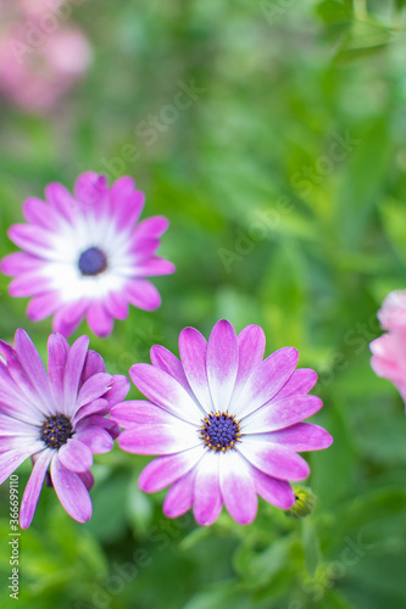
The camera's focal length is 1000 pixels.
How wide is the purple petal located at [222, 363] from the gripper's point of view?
0.8 cm
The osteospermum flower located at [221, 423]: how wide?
5.9 cm
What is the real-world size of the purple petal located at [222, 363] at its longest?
2.5 cm
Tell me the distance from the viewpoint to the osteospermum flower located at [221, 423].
27.9 cm
